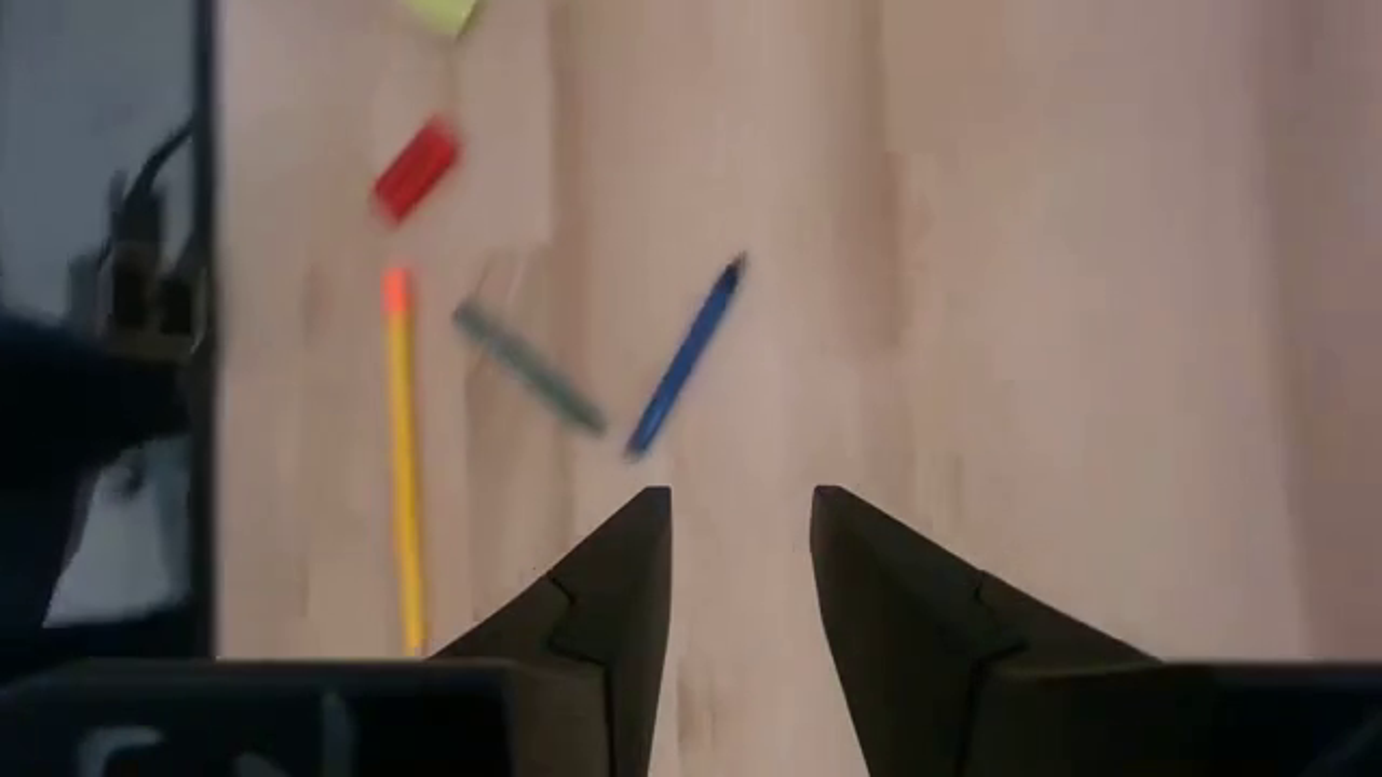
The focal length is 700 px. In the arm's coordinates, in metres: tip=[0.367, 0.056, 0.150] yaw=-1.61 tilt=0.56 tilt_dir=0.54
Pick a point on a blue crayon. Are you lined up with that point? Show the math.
Blue crayon: at (687, 357)
Where the gripper would land: (853, 486)
Offset right in the image ≈ -0.061 m
Offset up in the image ≈ 0.050 m
Image right, in the arm's axes = (cos(yaw), sin(yaw)) = (cos(-1.61), sin(-1.61)) = (-0.039, -0.999)
Image up, in the arm's axes = (-sin(yaw), cos(yaw)) = (0.999, -0.039)
Move = offset right · image right + offset up · image up = -0.061 · (-0.039, -0.999) + 0.050 · (0.999, -0.039) = (0.052, 0.059) m
New position = tip + move = (0.367, 0.056) + (0.052, 0.059) = (0.419, 0.115) m
Distance to move = √(0.052² + 0.059²) = 0.079 m
Lined up (within 0.02 m)? 0.079 ≥ 0.02, so no
